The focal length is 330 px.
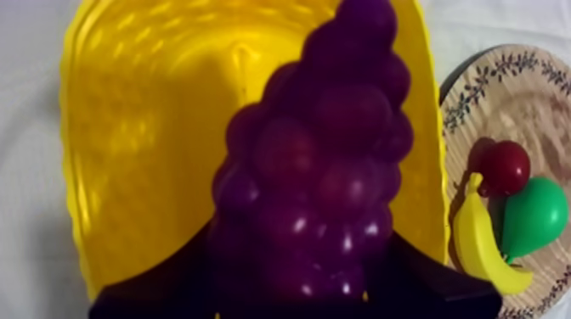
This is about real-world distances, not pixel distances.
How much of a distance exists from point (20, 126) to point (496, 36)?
0.48 meters

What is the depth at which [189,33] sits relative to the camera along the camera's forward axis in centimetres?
23.1

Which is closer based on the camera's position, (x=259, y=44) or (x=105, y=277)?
(x=105, y=277)

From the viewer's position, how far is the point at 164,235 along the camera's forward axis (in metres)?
0.22

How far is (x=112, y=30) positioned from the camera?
16.5 cm

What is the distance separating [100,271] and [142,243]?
2.04 inches

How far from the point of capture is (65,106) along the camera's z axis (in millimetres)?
132

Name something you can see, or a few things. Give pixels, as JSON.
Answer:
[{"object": "grapes", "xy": [319, 170]}]

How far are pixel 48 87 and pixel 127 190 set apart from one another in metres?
0.15

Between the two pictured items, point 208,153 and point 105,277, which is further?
point 208,153

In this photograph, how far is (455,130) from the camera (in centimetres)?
26.2

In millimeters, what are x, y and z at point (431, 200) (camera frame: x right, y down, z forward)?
(77, 21, 162)

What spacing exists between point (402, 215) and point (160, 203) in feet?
0.55

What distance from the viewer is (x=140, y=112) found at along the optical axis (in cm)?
21.7

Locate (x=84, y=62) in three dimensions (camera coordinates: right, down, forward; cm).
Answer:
(-10.9, -5.4, 14.9)

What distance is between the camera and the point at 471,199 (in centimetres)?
25.0

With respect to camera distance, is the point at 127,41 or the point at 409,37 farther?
the point at 127,41

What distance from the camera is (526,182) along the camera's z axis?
0.768 ft
